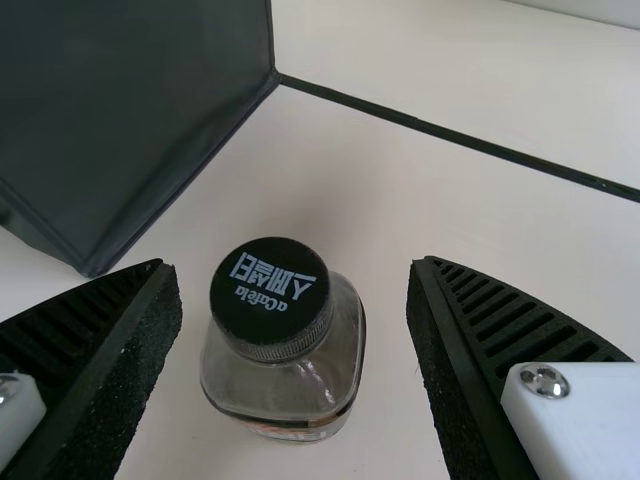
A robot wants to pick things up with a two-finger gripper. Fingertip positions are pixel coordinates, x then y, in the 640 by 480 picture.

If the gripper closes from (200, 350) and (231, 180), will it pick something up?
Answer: No

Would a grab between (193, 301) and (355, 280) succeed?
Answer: Yes

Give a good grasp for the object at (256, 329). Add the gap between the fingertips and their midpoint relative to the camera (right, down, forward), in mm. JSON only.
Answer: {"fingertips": [[264, 235], [286, 444]], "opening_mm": 89, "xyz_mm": [-19, 37, 160]}

